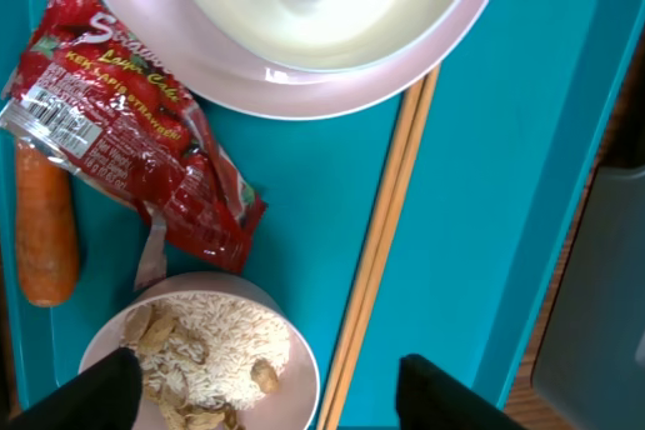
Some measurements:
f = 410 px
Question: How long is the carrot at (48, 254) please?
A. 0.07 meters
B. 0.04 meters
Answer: A. 0.07 meters

